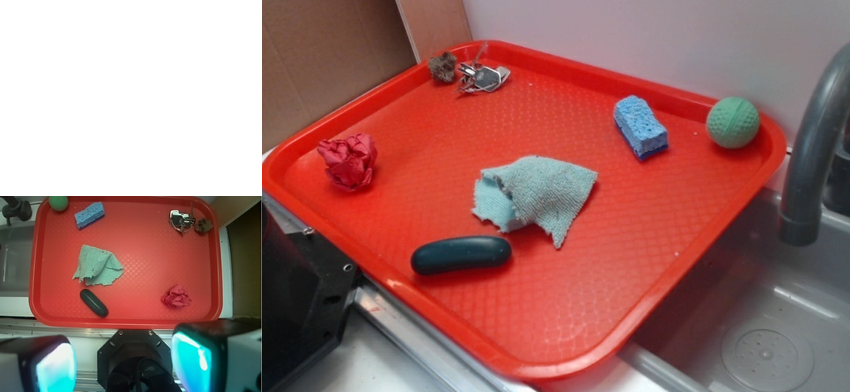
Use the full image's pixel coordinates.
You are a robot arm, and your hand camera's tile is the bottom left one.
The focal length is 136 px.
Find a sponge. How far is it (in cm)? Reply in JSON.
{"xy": [89, 214], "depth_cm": 27.8}
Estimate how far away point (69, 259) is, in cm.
29.1
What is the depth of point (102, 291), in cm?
28.8
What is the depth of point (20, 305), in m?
0.286
